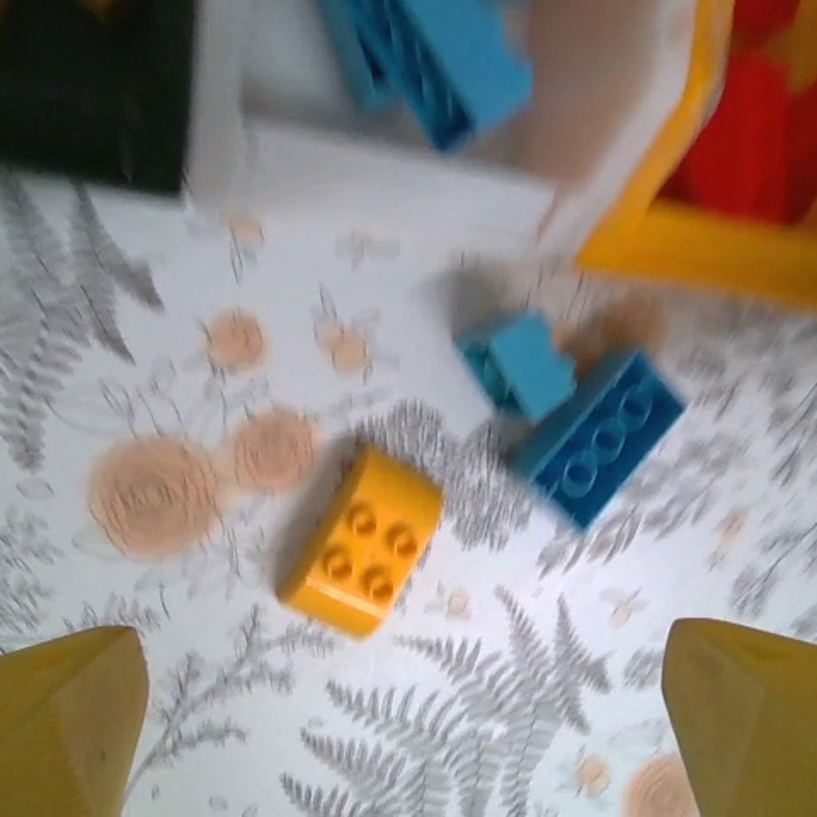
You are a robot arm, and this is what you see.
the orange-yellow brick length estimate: 61 millimeters
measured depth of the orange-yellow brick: 217 millimeters
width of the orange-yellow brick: 36 millimeters
